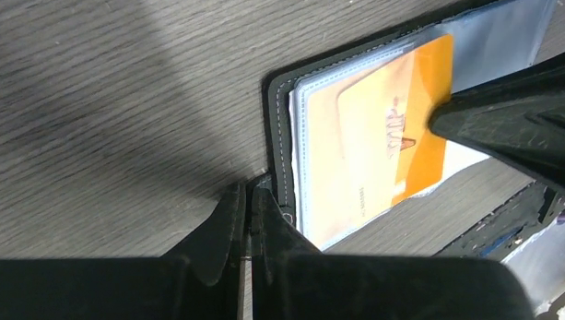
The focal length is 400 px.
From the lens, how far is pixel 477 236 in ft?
1.142

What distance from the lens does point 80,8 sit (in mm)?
87

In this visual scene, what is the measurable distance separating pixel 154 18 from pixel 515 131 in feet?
0.476

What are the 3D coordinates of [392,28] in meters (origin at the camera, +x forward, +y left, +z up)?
(0.149, -0.041, 0.049)

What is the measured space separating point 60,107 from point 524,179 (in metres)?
0.348

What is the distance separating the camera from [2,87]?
0.086m

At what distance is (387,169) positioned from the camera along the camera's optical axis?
188mm

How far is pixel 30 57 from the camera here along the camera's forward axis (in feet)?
0.283

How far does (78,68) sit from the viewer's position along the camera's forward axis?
94mm

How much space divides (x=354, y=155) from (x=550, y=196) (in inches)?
11.98

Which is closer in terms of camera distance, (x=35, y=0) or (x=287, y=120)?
(x=35, y=0)

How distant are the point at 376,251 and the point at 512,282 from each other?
0.222m

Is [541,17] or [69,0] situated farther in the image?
[541,17]

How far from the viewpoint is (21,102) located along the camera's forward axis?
90mm

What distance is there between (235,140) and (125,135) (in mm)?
38

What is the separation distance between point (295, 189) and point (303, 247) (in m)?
0.073

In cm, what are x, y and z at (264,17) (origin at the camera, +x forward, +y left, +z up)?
(11.6, 0.6, 4.2)

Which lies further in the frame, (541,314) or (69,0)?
(541,314)

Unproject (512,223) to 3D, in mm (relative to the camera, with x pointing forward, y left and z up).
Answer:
(383, -210, -58)

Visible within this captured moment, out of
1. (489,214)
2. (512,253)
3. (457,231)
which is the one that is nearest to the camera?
(457,231)

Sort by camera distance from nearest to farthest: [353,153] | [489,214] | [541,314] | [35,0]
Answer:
[35,0] → [353,153] → [489,214] → [541,314]

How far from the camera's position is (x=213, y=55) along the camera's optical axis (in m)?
0.113

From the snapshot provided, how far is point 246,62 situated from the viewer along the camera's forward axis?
0.397 feet
